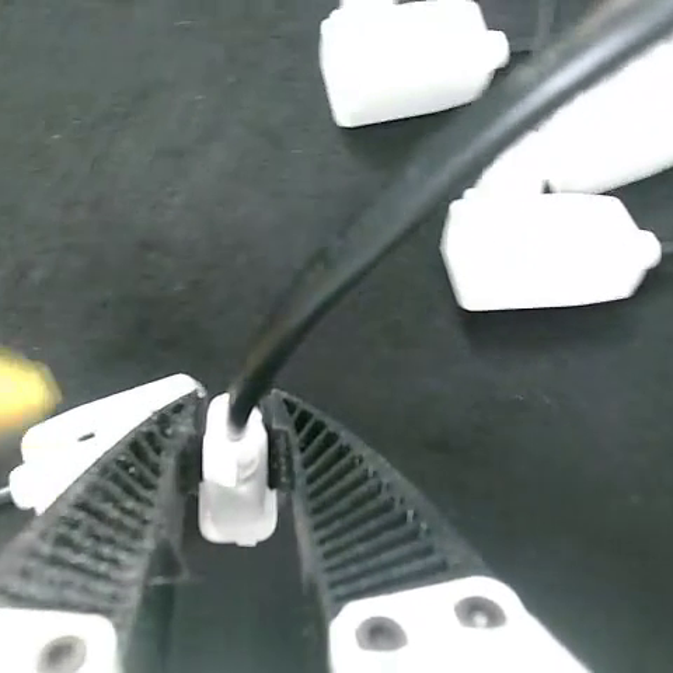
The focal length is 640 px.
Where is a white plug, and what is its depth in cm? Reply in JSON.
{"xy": [408, 59], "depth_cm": 19.2}
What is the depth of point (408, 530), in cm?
9.0
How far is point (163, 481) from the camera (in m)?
0.101
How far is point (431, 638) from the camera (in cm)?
7.3
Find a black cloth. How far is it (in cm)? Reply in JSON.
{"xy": [100, 178], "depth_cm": 20.9}
